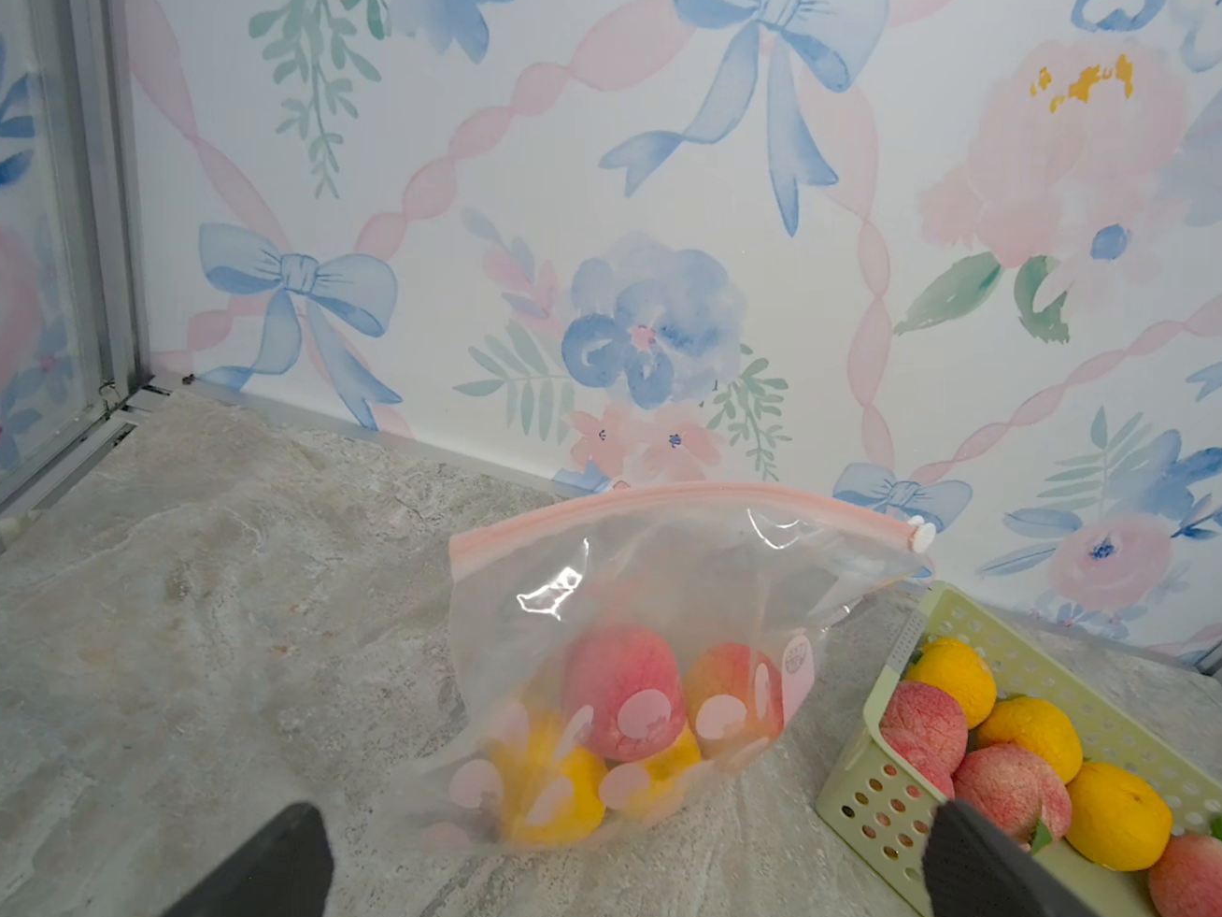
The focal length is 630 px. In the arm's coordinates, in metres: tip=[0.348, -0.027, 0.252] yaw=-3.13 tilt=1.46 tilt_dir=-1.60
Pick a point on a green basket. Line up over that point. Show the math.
Green basket: pixel (862, 802)
Where the gripper would land: below the image
Offset right in the image ≈ 0.220 m
Offset up in the image ≈ 0.158 m
Image right, in the arm's axes = (cos(yaw), sin(yaw)) = (cos(-3.13), sin(-3.13)) = (-1.000, -0.012)
Image up, in the arm's axes = (-sin(yaw), cos(yaw)) = (0.012, -1.000)
Move = offset right × image right + offset up × image up = 0.220 × (-1.000, -0.012) + 0.158 × (0.012, -1.000) = (-0.218, -0.161) m
Goal = tip + move = (0.348, -0.027) + (-0.218, -0.161) = (0.130, -0.188) m
Distance to move = √((-0.218)² + (-0.161)²) = 0.271 m
Lined up before the move (within 0.02 m)? 0.271 ≥ 0.02, so no
